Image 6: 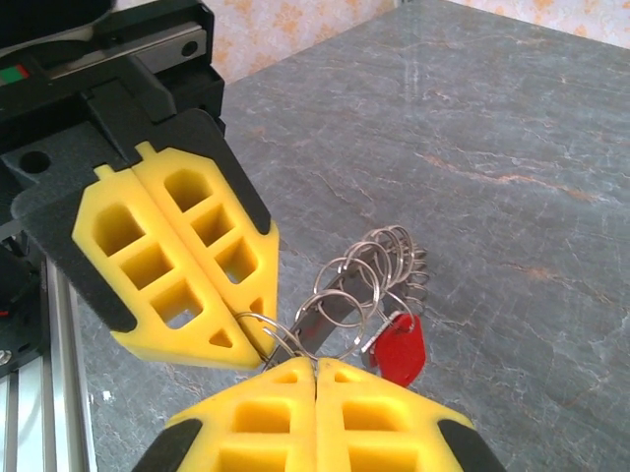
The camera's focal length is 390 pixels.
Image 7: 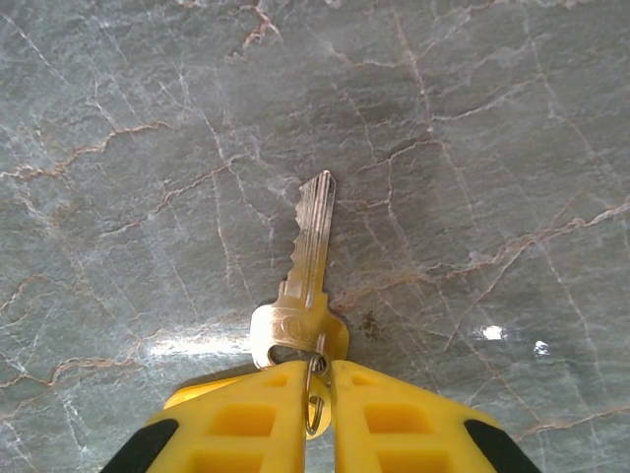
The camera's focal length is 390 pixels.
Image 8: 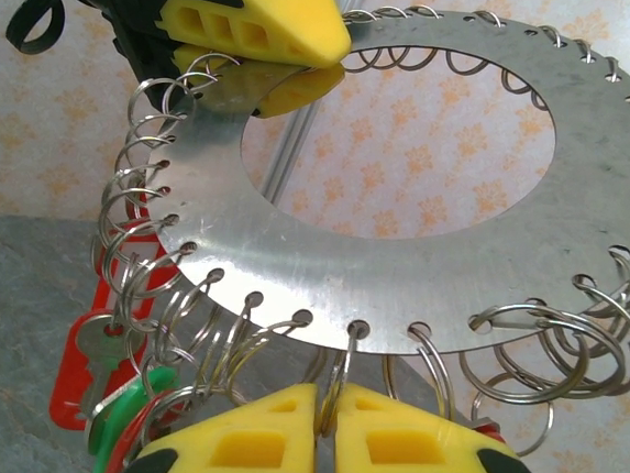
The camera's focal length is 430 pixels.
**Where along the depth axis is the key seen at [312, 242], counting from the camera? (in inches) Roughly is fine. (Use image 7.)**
4 inches

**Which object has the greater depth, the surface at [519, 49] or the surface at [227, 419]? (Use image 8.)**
The surface at [519, 49]

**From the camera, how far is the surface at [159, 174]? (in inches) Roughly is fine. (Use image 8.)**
5 inches

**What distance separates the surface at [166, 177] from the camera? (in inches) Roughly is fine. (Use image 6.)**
4 inches

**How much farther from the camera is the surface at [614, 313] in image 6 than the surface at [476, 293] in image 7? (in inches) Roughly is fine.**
7 inches

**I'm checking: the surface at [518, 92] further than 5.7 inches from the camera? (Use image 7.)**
No

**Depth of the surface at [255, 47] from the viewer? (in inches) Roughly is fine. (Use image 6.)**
27 inches

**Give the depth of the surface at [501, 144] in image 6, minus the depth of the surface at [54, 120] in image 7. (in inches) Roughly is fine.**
13 inches

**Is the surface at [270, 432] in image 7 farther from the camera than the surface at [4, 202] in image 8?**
No

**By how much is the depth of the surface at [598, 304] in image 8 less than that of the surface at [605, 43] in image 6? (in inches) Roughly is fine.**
16 inches

